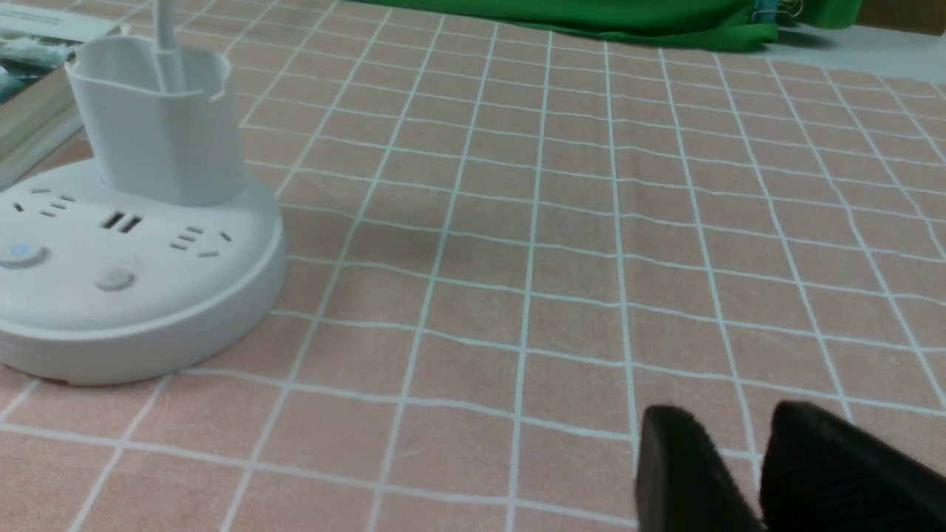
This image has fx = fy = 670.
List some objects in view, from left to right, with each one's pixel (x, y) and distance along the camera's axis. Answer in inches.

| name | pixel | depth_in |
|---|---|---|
| book | [38, 111] | 14.6 |
| white plastic device | [151, 255] | 11.2 |

